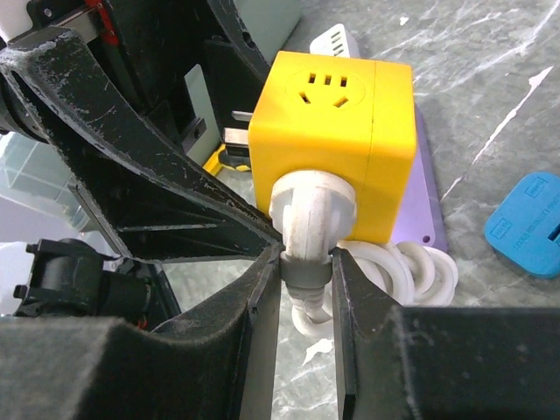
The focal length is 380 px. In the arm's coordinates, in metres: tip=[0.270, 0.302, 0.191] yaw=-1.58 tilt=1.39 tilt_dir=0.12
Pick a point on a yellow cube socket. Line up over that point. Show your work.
Yellow cube socket: at (332, 124)
Going straight down, the gripper lands at: (310, 255)
Gap right in the picture ≈ 0.028 m
Gap up in the picture ≈ 0.035 m
Picture right, in the arm's axes = (cos(yaw), sin(yaw)) = (cos(-1.58), sin(-1.58)) = (-0.009, -1.000)
Picture up, in the arm's axes = (-sin(yaw), cos(yaw)) = (1.000, -0.009)
Move = gap right × picture right + gap up × picture up = 0.028 × (-0.009, -1.000) + 0.035 × (1.000, -0.009) = (0.035, -0.028) m
New position = tip + move = (0.270, 0.302) + (0.035, -0.028) = (0.305, 0.274) m
Length of the move = √(0.035² + (-0.028)²) = 0.045 m
Lined up before moving (within 0.02 m)? 0.045 ≥ 0.02, so no
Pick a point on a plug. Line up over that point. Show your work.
Plug: at (546, 219)
Going straight down, the gripper lands at: (310, 255)
Gap right in the picture ≈ 0.077 m
Gap up in the picture ≈ 0.059 m
Picture right, in the arm's axes = (cos(yaw), sin(yaw)) = (cos(-1.58), sin(-1.58)) = (-0.009, -1.000)
Picture up, in the arm's axes = (-sin(yaw), cos(yaw)) = (1.000, -0.009)
Move = gap right × picture right + gap up × picture up = 0.077 × (-0.009, -1.000) + 0.059 × (1.000, -0.009) = (0.058, -0.078) m
New position = tip + move = (0.270, 0.302) + (0.058, -0.078) = (0.328, 0.224) m
Length of the move = √(0.058² + (-0.078)²) = 0.097 m
Lined up before moving (within 0.02 m)? 0.097 ≥ 0.02, so no
